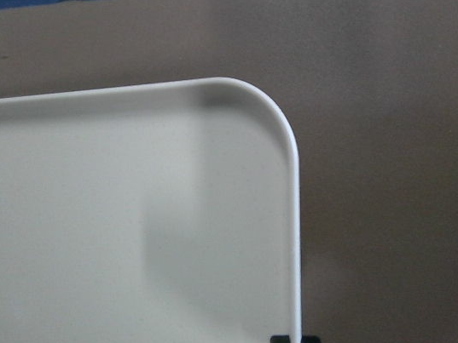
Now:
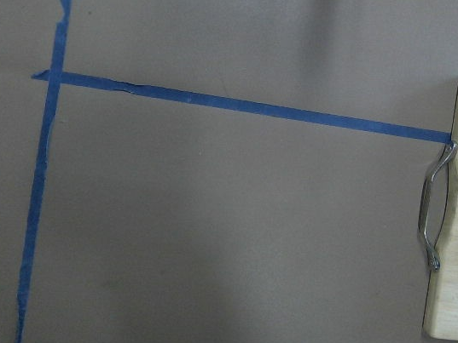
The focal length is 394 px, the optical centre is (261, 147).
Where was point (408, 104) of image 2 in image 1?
out of view
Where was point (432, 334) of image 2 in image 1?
out of view
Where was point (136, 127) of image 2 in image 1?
[92, 41]
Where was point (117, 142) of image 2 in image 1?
[71, 67]
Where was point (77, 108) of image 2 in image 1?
[19, 35]
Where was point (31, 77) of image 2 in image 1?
out of view
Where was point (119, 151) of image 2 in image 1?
[75, 78]
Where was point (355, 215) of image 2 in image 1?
[433, 102]
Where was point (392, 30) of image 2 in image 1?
out of view
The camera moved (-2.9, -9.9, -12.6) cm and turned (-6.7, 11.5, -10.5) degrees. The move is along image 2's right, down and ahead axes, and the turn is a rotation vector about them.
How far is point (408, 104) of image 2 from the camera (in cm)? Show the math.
Same point in image 1: out of view, so can't triangulate
Depth by eye ≈ 35.6 cm
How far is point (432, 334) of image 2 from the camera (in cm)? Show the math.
Same point in image 1: out of view, so can't triangulate
Depth by eye ≈ 35.1 cm
